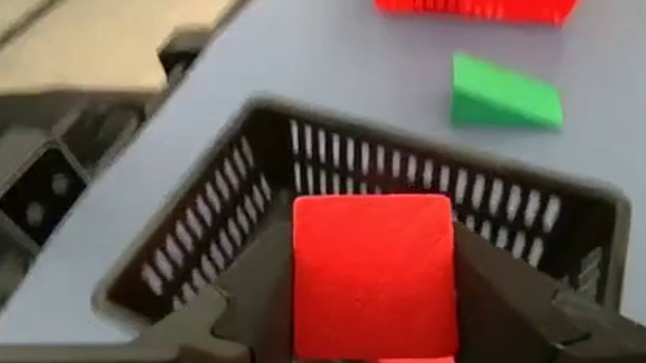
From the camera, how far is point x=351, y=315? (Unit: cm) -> Looks like 9.0 centimeters.
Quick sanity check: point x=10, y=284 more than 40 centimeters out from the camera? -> No
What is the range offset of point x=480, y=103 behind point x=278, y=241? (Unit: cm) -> Roughly 16.8 centimeters farther from the camera.
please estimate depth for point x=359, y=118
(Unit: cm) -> That's 28.5 centimeters.
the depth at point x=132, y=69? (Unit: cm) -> It's 172.1 centimeters away.
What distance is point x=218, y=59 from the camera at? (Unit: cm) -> About 33.4 centimeters from the camera.
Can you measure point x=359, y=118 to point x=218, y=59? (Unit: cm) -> 11.4 centimeters
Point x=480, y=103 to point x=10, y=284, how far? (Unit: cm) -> 24.9 centimeters or so.
